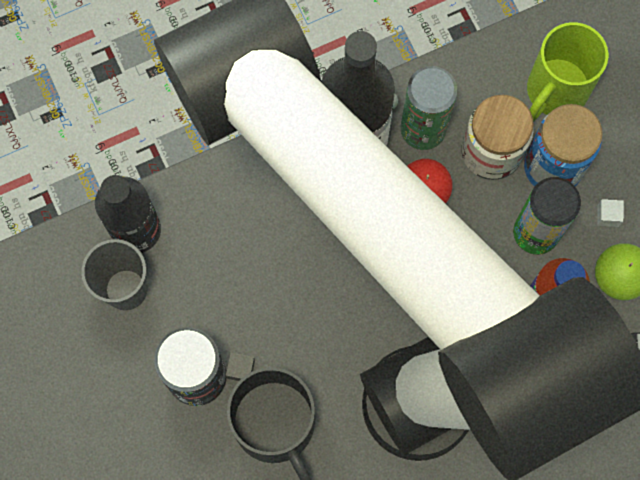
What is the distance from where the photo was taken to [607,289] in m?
1.477

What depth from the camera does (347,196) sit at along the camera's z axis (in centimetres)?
93.3

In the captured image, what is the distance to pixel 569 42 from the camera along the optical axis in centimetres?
152.7

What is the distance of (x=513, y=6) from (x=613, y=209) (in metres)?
1.182

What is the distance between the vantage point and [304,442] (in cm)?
140.9

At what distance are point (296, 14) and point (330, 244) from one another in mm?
1174

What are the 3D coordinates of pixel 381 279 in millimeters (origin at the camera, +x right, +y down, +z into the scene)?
(42, 27, 919)

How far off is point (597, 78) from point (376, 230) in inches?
25.09

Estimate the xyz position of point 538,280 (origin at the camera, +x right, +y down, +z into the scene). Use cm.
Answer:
(22.9, 4.2, 142.0)

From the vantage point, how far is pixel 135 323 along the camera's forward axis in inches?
59.27

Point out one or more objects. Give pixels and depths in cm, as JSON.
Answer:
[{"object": "bottle", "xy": [128, 212], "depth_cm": 140.0}, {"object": "can", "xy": [190, 366], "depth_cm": 137.1}]

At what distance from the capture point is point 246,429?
1.473m

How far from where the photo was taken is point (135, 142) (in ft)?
8.368

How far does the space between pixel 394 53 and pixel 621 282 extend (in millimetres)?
1215

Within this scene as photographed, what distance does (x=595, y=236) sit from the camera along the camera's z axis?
153.0 cm

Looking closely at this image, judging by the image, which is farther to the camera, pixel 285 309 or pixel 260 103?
pixel 285 309

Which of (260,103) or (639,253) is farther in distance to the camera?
(639,253)
